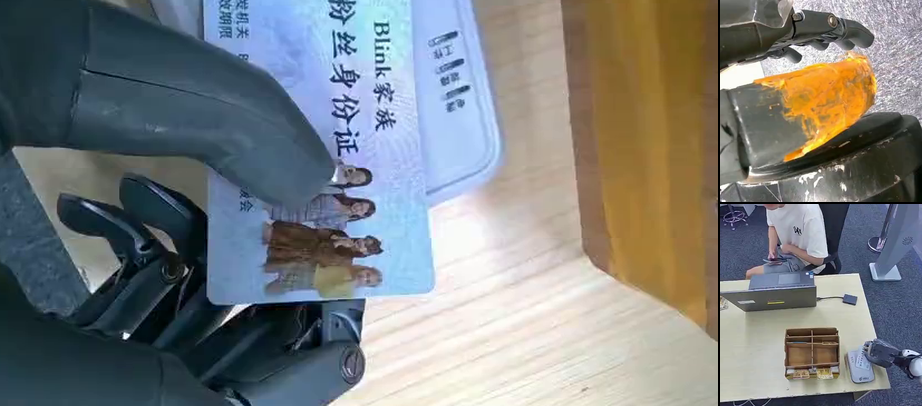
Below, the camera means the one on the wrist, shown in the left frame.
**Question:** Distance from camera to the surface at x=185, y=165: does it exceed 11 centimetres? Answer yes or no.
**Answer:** yes

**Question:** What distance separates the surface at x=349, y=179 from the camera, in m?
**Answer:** 0.124 metres

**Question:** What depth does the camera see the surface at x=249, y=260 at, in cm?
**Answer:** 11.6 centimetres

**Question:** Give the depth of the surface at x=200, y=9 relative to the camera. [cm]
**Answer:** 12.3 centimetres

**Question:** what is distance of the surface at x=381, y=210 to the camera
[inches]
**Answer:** 4.9 inches

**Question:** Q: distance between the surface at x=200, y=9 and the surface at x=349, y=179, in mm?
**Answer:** 59 millimetres

